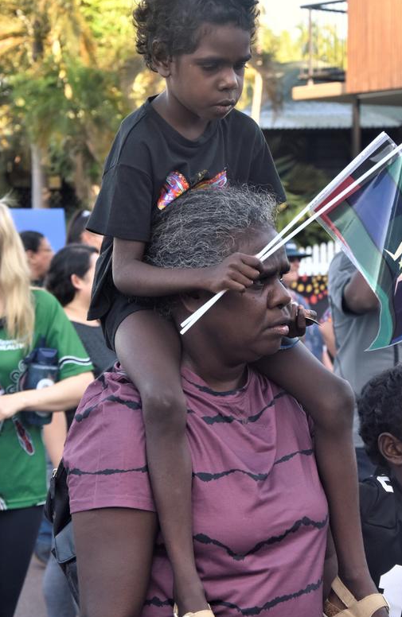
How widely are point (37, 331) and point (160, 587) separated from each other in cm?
240

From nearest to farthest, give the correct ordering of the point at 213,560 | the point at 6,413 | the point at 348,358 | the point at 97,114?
1. the point at 213,560
2. the point at 6,413
3. the point at 348,358
4. the point at 97,114

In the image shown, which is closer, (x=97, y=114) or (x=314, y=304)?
(x=314, y=304)

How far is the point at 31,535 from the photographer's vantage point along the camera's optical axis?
4.60m

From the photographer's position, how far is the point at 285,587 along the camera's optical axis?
2522mm

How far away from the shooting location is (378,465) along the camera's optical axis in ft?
12.7

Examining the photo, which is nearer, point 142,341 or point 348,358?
point 142,341

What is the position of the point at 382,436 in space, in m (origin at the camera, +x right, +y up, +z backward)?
(0.62, -0.44, -3.74)

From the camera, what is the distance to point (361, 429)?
3.85m

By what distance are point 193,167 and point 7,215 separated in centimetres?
221

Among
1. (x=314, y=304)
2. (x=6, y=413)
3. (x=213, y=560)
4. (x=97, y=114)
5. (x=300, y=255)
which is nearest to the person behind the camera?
(x=213, y=560)

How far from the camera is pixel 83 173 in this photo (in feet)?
84.8

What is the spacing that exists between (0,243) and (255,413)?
7.99 feet

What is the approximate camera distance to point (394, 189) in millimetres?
2755

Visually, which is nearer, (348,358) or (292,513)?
(292,513)

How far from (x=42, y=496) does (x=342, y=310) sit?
1.78 meters

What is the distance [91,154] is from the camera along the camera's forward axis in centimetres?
2575

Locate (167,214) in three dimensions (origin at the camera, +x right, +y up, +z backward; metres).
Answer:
(-0.09, 0.24, -2.84)

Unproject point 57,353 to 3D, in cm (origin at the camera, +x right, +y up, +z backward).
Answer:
(-64, -20, -490)

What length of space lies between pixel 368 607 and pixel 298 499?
1.26ft

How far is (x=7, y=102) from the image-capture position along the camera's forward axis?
2901cm

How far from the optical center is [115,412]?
8.53 ft

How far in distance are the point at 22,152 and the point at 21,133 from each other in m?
1.45
